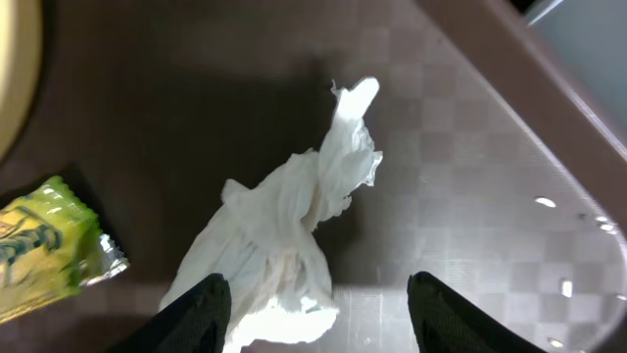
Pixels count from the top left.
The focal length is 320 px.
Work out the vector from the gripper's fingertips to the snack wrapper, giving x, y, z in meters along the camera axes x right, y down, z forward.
-0.098, -0.003, 0.026
